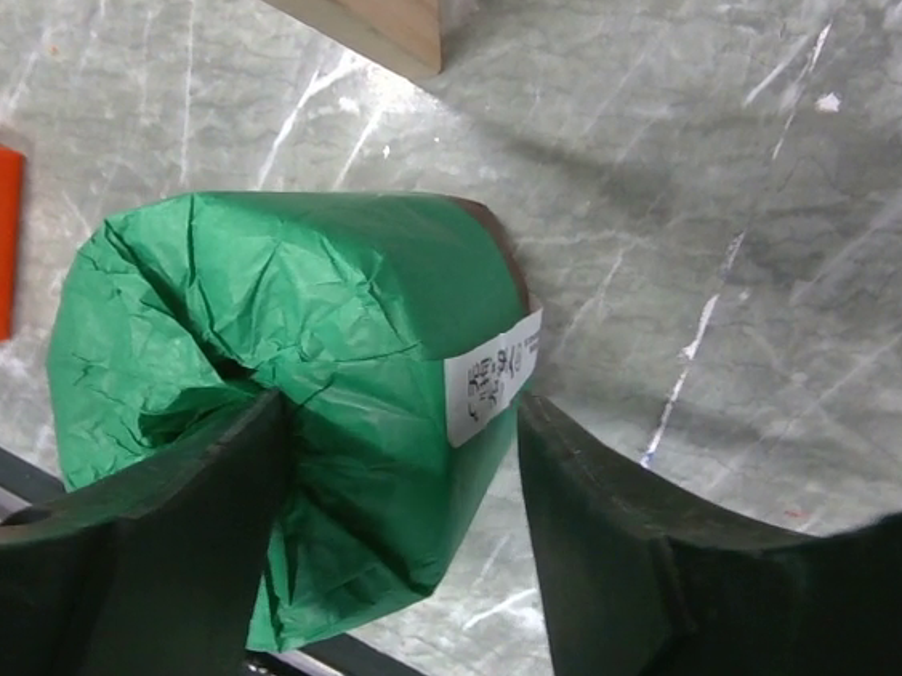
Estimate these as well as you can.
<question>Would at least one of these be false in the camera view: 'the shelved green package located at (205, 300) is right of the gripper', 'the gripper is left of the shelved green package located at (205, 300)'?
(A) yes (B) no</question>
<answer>A</answer>
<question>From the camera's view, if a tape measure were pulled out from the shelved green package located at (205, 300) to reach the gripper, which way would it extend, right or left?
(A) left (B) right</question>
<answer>B</answer>
